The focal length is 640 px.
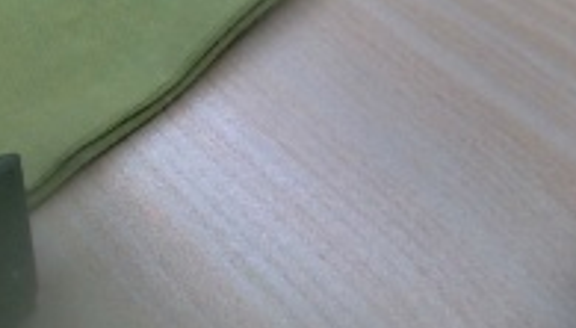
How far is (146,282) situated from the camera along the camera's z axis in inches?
3.87

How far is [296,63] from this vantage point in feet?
0.377

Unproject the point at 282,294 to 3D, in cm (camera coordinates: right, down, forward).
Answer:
(-0.1, 2.0, 9.8)

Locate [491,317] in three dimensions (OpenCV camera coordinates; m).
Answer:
(0.030, 0.023, 0.097)

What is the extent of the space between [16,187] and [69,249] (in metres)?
0.022

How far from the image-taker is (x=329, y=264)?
0.100 meters

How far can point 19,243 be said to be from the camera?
3.20 inches

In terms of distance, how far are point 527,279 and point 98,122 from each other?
0.242 ft

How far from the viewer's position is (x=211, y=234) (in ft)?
0.333

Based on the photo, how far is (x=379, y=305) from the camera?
0.320 ft

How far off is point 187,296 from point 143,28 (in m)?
0.051

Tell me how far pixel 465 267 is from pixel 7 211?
0.217 feet

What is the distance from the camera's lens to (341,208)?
104mm

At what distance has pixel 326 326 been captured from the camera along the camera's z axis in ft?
0.315

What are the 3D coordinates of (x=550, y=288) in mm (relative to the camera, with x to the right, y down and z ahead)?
(40, 19, 99)

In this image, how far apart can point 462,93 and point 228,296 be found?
0.053 metres

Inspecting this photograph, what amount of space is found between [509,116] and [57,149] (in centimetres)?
7.7

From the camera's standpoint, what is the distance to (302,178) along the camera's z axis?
10.6 cm
